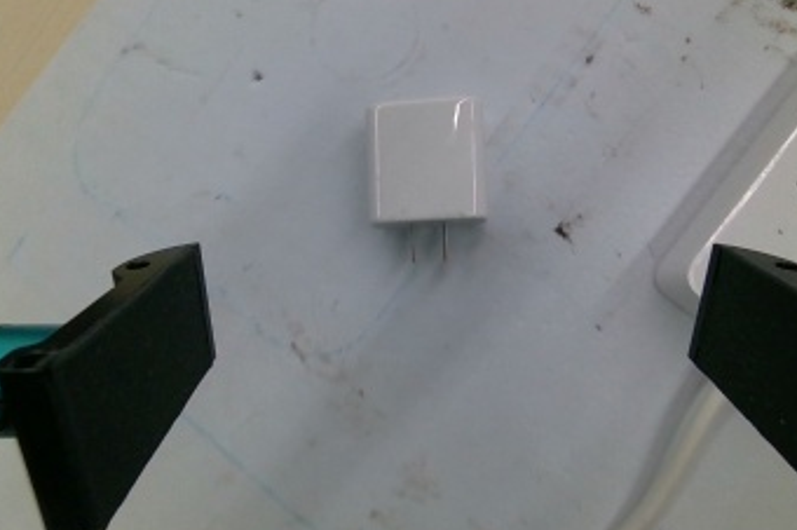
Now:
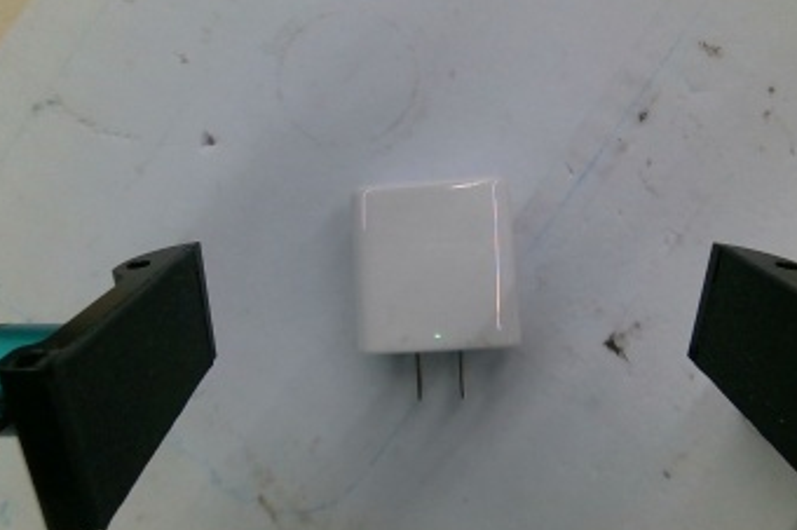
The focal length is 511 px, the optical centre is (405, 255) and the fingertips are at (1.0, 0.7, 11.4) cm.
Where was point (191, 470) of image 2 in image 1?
[240, 323]
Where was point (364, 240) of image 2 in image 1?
[375, 142]
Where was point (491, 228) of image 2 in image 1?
[468, 133]
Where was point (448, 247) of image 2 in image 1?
[436, 146]
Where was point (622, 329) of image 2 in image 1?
[568, 219]
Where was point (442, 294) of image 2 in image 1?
[430, 179]
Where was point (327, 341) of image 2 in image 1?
[345, 224]
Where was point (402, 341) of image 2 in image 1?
[401, 212]
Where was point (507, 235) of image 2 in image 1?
[480, 144]
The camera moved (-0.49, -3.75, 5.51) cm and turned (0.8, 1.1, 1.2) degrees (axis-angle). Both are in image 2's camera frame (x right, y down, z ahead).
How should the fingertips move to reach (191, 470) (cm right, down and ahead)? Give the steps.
Match in image 1: (240, 323)
Lens distortion: small
Corrected for the turn = (240, 323) rotated by (-0.8, -1.1, -1.2) degrees = (230, 334)
Shift in y = 334 - 470 = -136 px
Pixels from centre = 334 - 255 = 79 px
Depth = (focal length · move down - pixels from centre · move ahead) / shift = (511 · (-3.75) - 79 · 5.51) / (-136) = (-1916.25 - 435.29) / (-136) = -2351.54 / (-136) = 17.3 cm
Right of the camera = (x - centre x) · depth / focal length = (191 - 405) · 17.3 / 511 = -7.2 cm
Down from the camera = (y - centre y) · depth / focal length = (470 - 255) · 17.3 / 511 = 7.3 cm
From the fingertips = (right, down, depth) - fingertips = (-7.2, 7.3, 17.3) - (1.0, 0.7, 11.4) = (-8.2, 6.6, 5.9) cm
Between the fingers? no
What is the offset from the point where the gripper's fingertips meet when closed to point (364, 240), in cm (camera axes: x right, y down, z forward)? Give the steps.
Match in image 1: (375, 142)
Lens distortion: small
Corrected for the turn = (375, 142) rotated by (-0.8, -1.1, -1.2) degrees = (363, 150)
Shift in y = 150 - 240 = -90 px
Pixels from centre = 150 - 255 = -105 px
Depth = (focal length · move down - pixels from centre · move ahead) / shift = (511 · (-3.75) - (-105) · 5.51) / (-90) = (-1916.25 - (-578.55)) / (-90) = -1337.7 / (-90) = 14.9 cm
Right of the camera = (x - centre x) · depth / focal length = (364 - 405) · 14.9 / 511 = -1.2 cm
Down from the camera = (y - centre y) · depth / focal length = (240 - 255) · 14.9 / 511 = -0.4 cm
From the fingertips = (right, down, depth) - fingertips = (-1.2, -0.4, 14.9) - (1.0, 0.7, 11.4) = (-2.2, -1.1, 3.5) cm
Between the fingers? no
